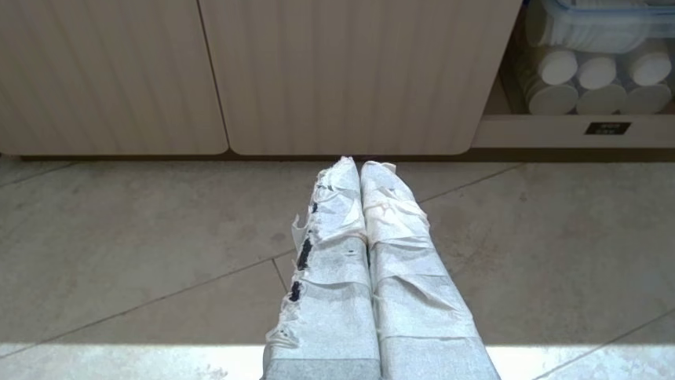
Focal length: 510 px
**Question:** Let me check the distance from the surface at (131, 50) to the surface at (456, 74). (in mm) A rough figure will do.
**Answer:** 481

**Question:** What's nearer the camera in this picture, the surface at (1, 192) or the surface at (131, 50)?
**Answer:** surface at (131, 50)

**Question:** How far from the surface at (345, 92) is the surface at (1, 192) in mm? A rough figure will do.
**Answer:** 668

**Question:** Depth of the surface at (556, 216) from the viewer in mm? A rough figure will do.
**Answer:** 925

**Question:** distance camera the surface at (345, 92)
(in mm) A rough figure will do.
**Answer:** 812

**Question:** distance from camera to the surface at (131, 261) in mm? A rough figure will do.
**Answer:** 848

